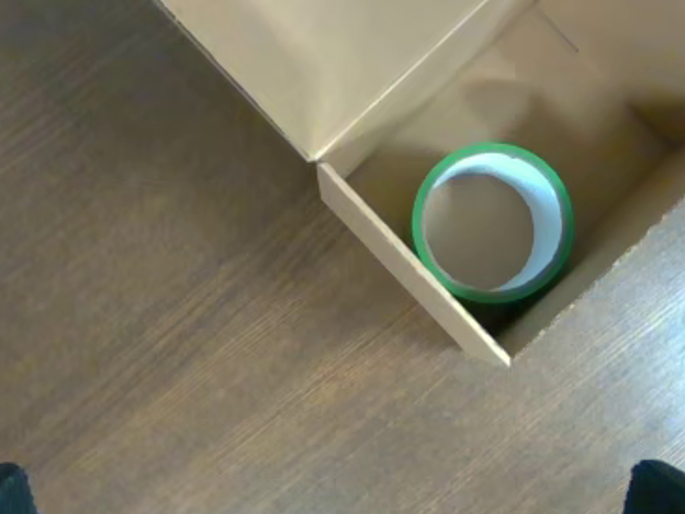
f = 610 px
What distance separates the surface at (x=58, y=367) from the camera?
Answer: Estimated at 38.4 centimeters.
distance from camera to the surface at (x=118, y=118)?
Answer: 39.6 centimeters from the camera.
Please compute the straight-line distance between the surface at (x=58, y=367) and the surface at (x=86, y=176).
Answer: Somewhere around 12.4 centimeters.
